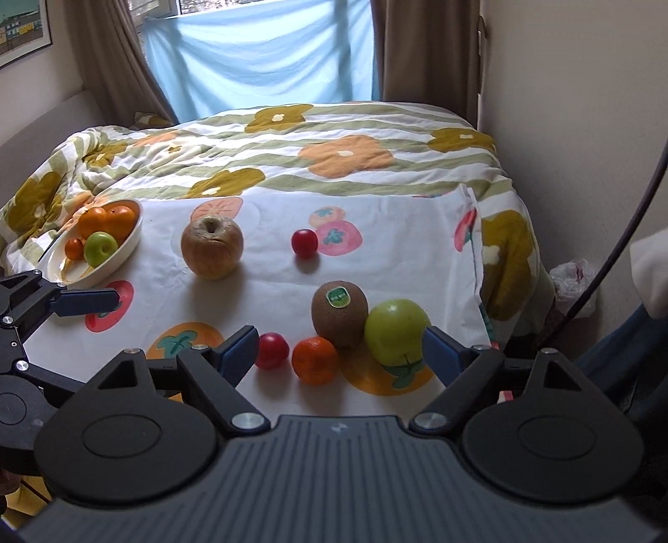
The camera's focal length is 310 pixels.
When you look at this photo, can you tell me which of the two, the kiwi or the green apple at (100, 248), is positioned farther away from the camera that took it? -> The green apple.
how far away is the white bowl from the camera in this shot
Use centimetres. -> 34.4 centimetres.
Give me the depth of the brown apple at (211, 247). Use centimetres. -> 29.6 centimetres.
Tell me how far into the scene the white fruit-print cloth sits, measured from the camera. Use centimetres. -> 32.0 centimetres.
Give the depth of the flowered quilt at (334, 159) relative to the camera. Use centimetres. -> 88.6 centimetres.
